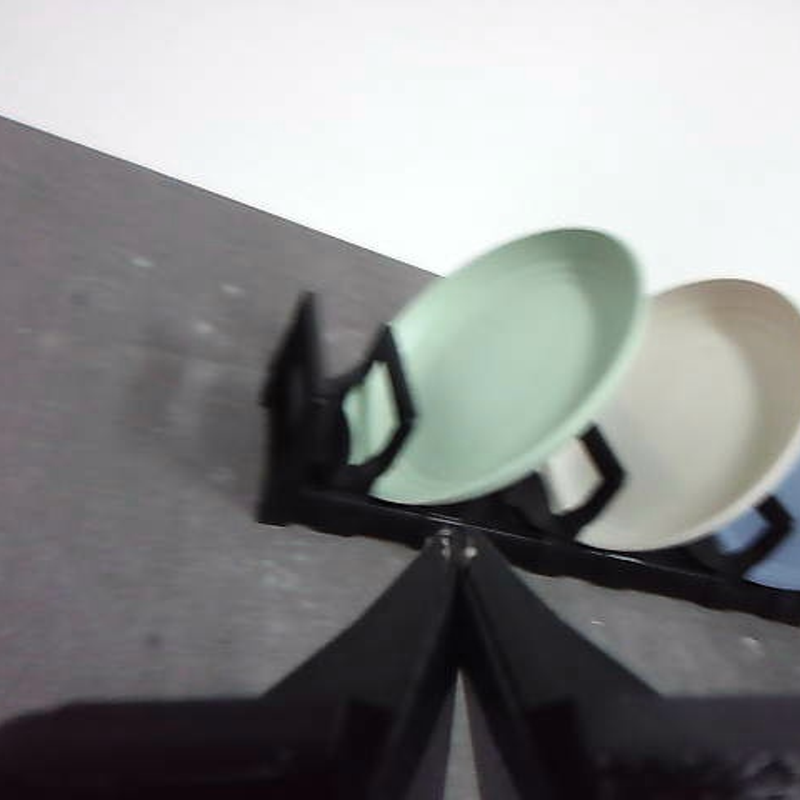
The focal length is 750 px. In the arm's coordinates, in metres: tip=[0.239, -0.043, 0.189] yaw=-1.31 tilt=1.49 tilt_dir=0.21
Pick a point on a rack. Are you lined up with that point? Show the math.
Rack: pixel (479, 519)
Spot straight below the gripper: below the picture
Offset right in the picture: about 0.087 m
Offset up in the picture: about 0.268 m
Picture right, in the arm's axes = (cos(yaw), sin(yaw)) = (cos(-1.31), sin(-1.31)) = (0.258, -0.966)
Picture up, in the arm's axes = (-sin(yaw), cos(yaw)) = (0.966, 0.258)
Move = offset right * picture right + offset up * picture up = 0.087 * (0.258, -0.966) + 0.268 * (0.966, 0.258) = (0.281, -0.015) m
New position = tip + move = (0.239, -0.043) + (0.281, -0.015) = (0.520, -0.058) m
Distance to move = sqrt(0.281^2 + (-0.015)^2) = 0.281 m
Lined up (within 0.02 m)? 0.281 >= 0.02, so no
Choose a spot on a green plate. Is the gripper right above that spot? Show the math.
Green plate: pixel (504, 369)
Spot straight below the gripper: below the picture
Offset right in the picture: about 0.067 m
Offset up in the picture: about 0.309 m
Picture right, in the arm's axes = (cos(yaw), sin(yaw)) = (cos(-1.31), sin(-1.31)) = (0.258, -0.966)
Picture up, in the arm's axes = (-sin(yaw), cos(yaw)) = (0.966, 0.258)
Move = offset right * picture right + offset up * picture up = 0.067 * (0.258, -0.966) + 0.309 * (0.966, 0.258) = (0.316, 0.015) m
New position = tip + move = (0.239, -0.043) + (0.316, 0.015) = (0.555, -0.028) m
Distance to move = sqrt(0.316^2 + 0.015^2) = 0.316 m
Lined up (within 0.02 m)? 0.316 >= 0.02, so no
